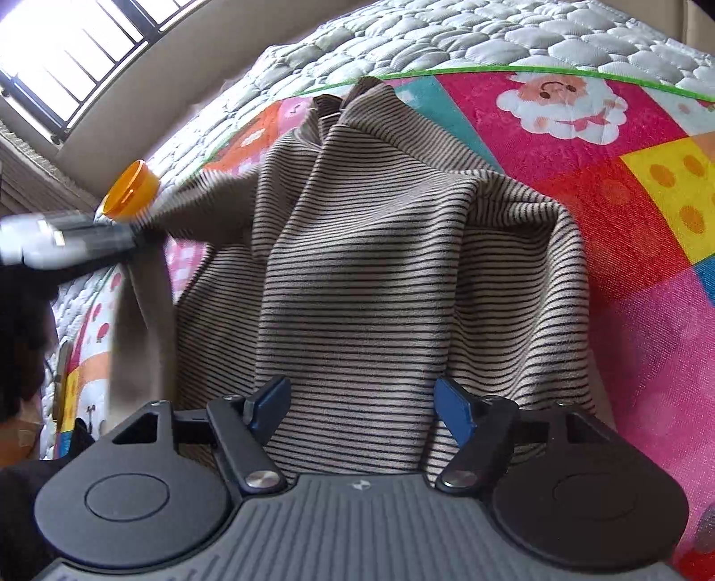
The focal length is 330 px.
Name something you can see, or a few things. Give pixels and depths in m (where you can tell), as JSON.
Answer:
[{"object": "white quilted mattress", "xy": [447, 40], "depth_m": 0.321}, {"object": "colourful play mat", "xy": [626, 188], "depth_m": 0.162}, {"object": "orange plastic cup", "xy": [130, 190], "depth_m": 0.430}, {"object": "barred window", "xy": [67, 58]}]

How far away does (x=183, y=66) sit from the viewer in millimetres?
1042

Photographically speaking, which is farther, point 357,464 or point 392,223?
point 392,223

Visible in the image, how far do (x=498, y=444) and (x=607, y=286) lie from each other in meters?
0.141

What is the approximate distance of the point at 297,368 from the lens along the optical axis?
0.586ft

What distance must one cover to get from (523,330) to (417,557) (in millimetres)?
133

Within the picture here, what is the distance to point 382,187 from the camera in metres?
0.202

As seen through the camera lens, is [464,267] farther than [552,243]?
Yes

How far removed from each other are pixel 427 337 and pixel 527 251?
0.229 feet

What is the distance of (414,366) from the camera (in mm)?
156

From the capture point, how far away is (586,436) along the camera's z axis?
6.8 centimetres

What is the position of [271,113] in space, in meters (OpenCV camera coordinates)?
(-0.121, -0.256, 0.388)

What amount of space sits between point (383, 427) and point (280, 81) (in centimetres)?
56.4

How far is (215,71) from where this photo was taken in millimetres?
1124

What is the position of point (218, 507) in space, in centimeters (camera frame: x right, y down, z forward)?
(-2.5, 3.5, 4.6)

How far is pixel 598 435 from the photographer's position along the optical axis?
64 millimetres

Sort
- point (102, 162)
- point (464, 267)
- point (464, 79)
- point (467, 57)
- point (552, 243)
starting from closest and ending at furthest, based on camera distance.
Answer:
point (552, 243) → point (464, 267) → point (464, 79) → point (467, 57) → point (102, 162)

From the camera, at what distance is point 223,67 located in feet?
3.705
